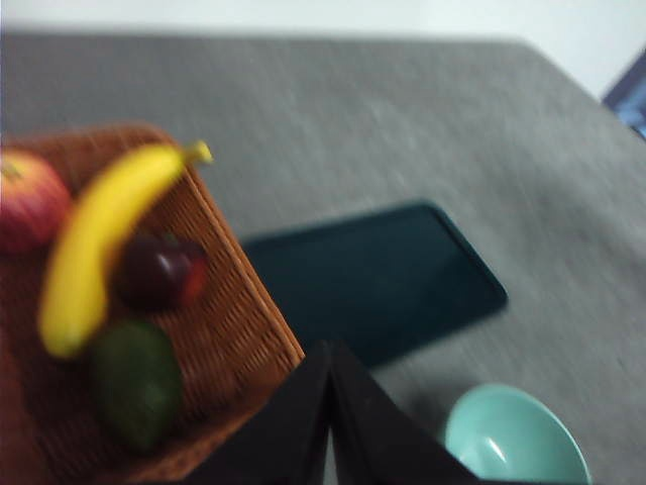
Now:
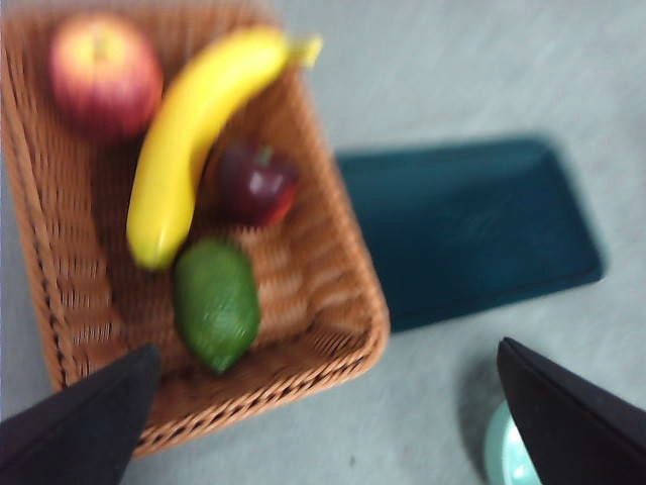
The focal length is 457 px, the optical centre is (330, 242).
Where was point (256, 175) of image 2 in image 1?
[163, 255]
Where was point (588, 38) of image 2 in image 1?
[446, 125]
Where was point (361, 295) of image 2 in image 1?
[279, 347]
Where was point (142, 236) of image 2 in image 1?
[56, 332]
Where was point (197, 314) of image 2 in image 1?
[115, 392]
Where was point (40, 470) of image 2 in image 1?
on the gripper
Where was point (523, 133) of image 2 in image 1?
[409, 202]
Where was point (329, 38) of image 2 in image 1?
[226, 151]
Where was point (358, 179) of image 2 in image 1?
[269, 257]
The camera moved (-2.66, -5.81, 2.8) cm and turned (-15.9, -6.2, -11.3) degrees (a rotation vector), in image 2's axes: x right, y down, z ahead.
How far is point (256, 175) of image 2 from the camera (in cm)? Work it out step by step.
In image 1: (163, 255)
Lens distortion: small
Without the rotation = (163, 255) rotated by (15.9, 6.2, 11.3) degrees = (225, 99)
Parallax in y = 99 - 175 = -76 px
Pixels from centre = 99 - 242 = -143 px
Depth = (focal length * move down - pixels from centre * move ahead) / parallax = (457 * (-5.81) - (-143) * 2.8) / (-76) = (-2655.17 - (-400.4)) / (-76) = -2254.77 / (-76) = 29.7 cm
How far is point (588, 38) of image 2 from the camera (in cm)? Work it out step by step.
In image 1: (446, 125)
Lens distortion: small
Without the rotation = (446, 125) rotated by (15.9, 6.2, 11.3) degrees = (555, 4)
Parallax in y = 4 - 38 = -34 px
Pixels from centre = 4 - 242 = -238 px
Depth = (focal length * move down - pixels from centre * move ahead) / parallax = (457 * (-5.81) - (-238) * 2.8) / (-34) = (-2655.17 - (-666.4)) / (-34) = -1988.77 / (-34) = 58.5 cm
